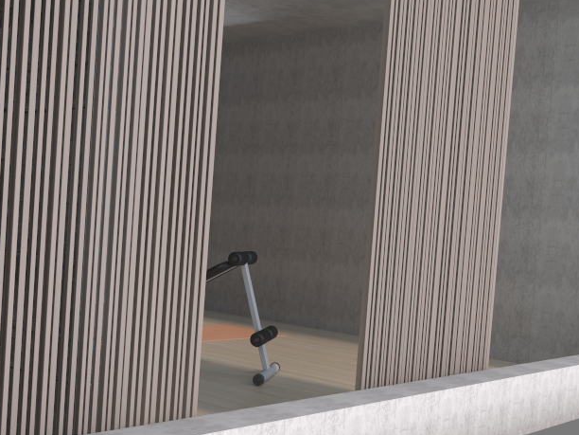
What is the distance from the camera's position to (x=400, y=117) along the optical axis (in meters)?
3.57

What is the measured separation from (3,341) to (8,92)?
0.66 meters

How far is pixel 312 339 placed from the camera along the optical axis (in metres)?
6.95

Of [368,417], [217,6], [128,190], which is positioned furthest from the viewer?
[368,417]

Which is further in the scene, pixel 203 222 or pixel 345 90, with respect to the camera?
pixel 345 90

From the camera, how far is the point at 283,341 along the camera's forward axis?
22.0ft

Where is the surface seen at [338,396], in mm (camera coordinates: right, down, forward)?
(190, 696, 3232)

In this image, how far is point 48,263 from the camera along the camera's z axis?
232 centimetres

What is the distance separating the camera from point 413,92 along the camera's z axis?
364 centimetres

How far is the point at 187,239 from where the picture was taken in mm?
2690

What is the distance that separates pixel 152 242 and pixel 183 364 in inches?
16.4

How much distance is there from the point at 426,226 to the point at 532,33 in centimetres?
338

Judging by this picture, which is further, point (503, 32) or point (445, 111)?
point (503, 32)

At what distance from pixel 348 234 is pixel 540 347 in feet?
6.69

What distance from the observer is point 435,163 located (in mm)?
3793

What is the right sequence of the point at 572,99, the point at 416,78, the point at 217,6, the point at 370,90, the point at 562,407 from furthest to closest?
the point at 370,90 → the point at 572,99 → the point at 562,407 → the point at 416,78 → the point at 217,6

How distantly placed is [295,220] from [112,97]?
559cm

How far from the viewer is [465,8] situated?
3.94 metres

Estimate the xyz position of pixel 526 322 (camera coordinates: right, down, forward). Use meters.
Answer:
(1.82, 0.81, 6.41)

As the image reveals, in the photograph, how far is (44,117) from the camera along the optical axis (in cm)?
321

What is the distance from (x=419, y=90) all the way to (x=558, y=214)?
3037mm

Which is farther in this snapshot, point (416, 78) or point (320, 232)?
point (320, 232)

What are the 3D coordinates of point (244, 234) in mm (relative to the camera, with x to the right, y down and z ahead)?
(-452, 173, 8439)
